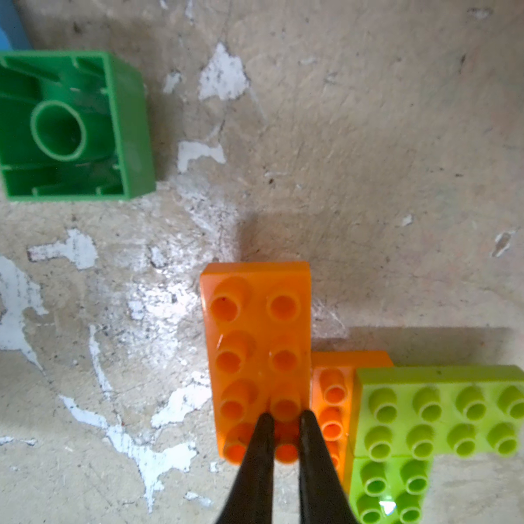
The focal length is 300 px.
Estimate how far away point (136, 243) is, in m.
0.104
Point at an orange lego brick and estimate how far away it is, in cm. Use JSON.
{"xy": [254, 295], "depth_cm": 8.5}
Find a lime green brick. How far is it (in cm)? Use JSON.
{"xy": [446, 410], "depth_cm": 10.8}
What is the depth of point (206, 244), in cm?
10.5
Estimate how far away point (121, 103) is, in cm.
7.3
